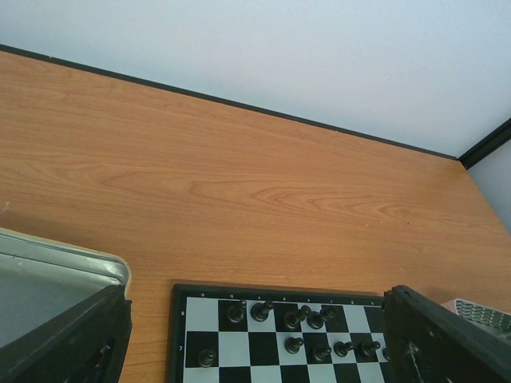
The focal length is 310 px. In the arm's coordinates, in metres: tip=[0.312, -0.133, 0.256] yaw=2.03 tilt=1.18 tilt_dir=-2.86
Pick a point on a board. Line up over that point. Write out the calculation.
Board: pixel (251, 353)
Where the gripper would land: below the picture
Gap right in the picture ~ 0.087 m
Gap up in the picture ~ 0.045 m
Picture right, in the arm's axes = (cos(yaw), sin(yaw)) = (cos(2.03), sin(2.03)) = (-0.443, 0.896)
Picture up, in the arm's axes = (-sin(yaw), cos(yaw)) = (-0.896, -0.443)
Move = gap right * picture right + gap up * picture up = 0.087 * (-0.443, 0.896) + 0.045 * (-0.896, -0.443) = (-0.079, 0.058) m
Goal = tip + move = (0.312, -0.133) + (-0.079, 0.058) = (0.233, -0.075) m
Distance to move = sqrt((-0.079)**2 + 0.058**2) = 0.098 m
Lined up before the move (within 0.02 m)? 0.098 >= 0.02, so no
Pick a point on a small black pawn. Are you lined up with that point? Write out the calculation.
Small black pawn: pixel (259, 310)
Where the gripper would land: below the picture
Gap right in the picture ~ 0.093 m
Gap up in the picture ~ 0.084 m
Picture right, in the arm's axes = (cos(yaw), sin(yaw)) = (cos(2.03), sin(2.03)) = (-0.443, 0.896)
Picture up, in the arm's axes = (-sin(yaw), cos(yaw)) = (-0.896, -0.443)
Move = gap right * picture right + gap up * picture up = 0.093 * (-0.443, 0.896) + 0.084 * (-0.896, -0.443) = (-0.116, 0.046) m
Goal = tip + move = (0.312, -0.133) + (-0.116, 0.046) = (0.196, -0.087) m
Distance to move = sqrt((-0.116)**2 + 0.046**2) = 0.125 m
Lined up (within 0.02 m)? 0.125 >= 0.02, so no
